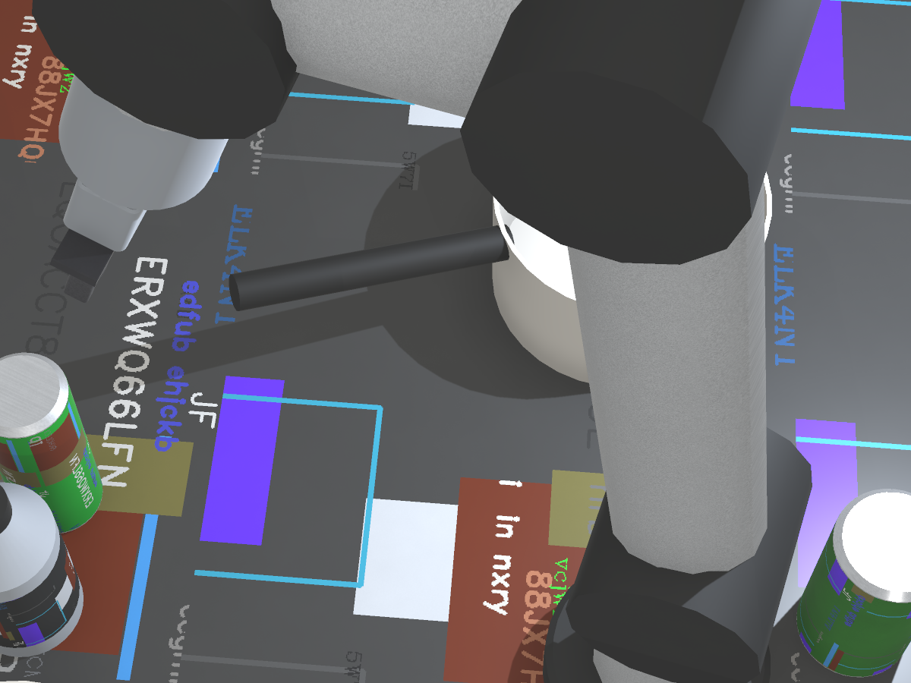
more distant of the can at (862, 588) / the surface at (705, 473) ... the can at (862, 588)
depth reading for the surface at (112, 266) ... 121.6 cm
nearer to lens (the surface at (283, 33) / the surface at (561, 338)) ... the surface at (283, 33)
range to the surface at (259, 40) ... 63.6 cm
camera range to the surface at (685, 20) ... 56.8 cm
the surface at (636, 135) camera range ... 57.4 cm
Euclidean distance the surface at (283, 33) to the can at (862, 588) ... 49.5 cm
